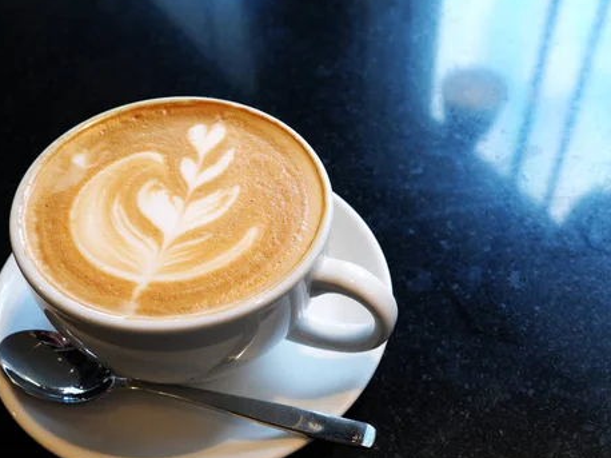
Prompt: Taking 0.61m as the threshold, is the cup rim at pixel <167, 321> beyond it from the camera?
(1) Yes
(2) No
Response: 2

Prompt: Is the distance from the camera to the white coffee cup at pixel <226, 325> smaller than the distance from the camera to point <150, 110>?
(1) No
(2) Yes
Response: 2

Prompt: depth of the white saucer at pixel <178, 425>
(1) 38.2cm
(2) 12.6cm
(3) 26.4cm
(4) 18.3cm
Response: 1

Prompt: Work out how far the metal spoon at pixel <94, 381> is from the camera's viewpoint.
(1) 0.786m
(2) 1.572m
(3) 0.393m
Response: 3

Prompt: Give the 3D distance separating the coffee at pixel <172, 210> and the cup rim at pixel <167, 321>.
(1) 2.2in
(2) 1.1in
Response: 1

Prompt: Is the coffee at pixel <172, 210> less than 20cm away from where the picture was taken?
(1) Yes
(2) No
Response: 2

